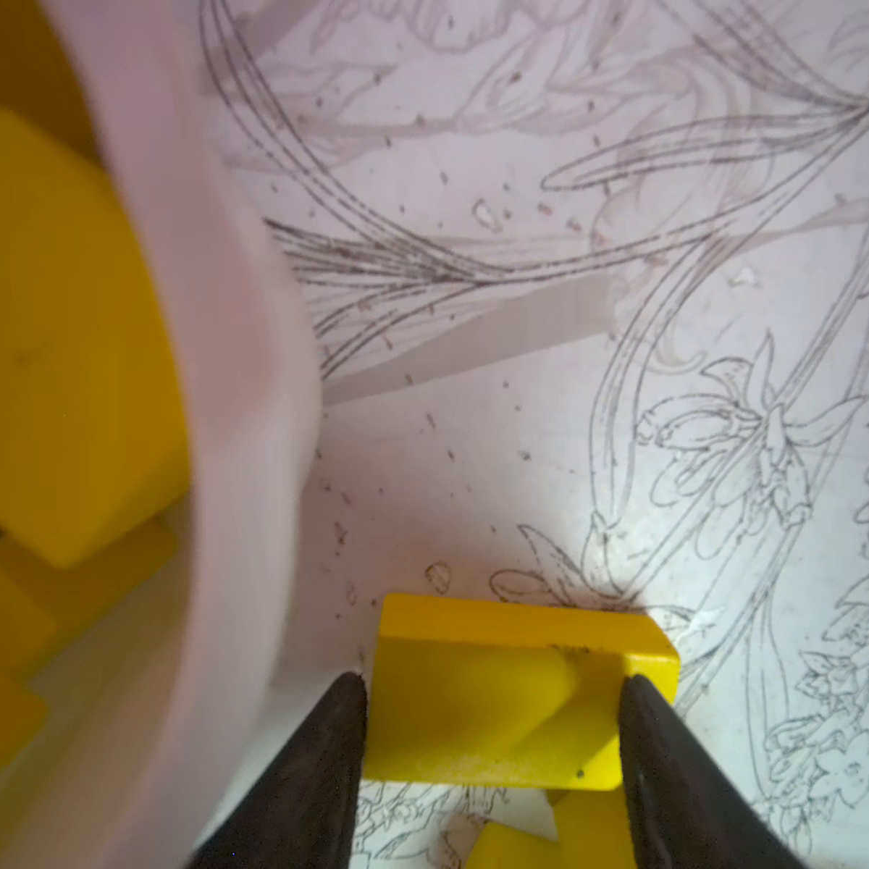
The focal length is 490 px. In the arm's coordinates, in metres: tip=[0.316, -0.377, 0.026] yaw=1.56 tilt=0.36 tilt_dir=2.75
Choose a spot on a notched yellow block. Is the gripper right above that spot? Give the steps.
Notched yellow block: at (488, 641)
Going straight down, the gripper lands at: (497, 702)
Gap right in the image ≈ -0.002 m
Gap up in the image ≈ 0.013 m
Image right, in the arm's axes = (cos(yaw), sin(yaw)) = (cos(1.56), sin(1.56)) = (0.011, 1.000)
Image up, in the arm's axes = (-sin(yaw), cos(yaw)) = (-1.000, 0.011)
Move = gap right · image right + gap up · image up = -0.002 · (0.011, 1.000) + 0.013 · (-1.000, 0.011) = (-0.013, -0.002) m
Target = tip + move = (0.316, -0.377) + (-0.013, -0.002) = (0.303, -0.379) m
Length of the move = √((-0.013)² + (-0.002)²) = 0.013 m
Lined up (within 0.02 m)? 0.013 < 0.02, so yes
